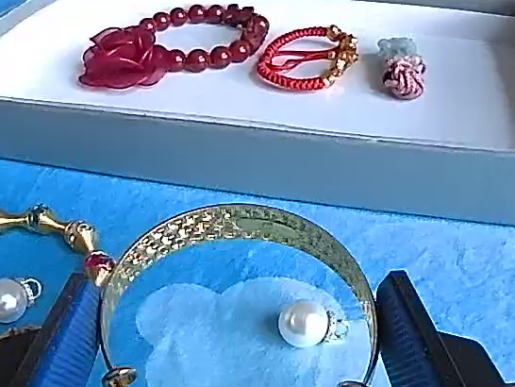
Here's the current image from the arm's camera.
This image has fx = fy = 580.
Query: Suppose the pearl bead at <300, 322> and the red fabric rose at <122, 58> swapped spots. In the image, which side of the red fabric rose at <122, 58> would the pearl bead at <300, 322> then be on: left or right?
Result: Left.
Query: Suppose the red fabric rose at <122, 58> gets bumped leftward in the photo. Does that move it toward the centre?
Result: No.
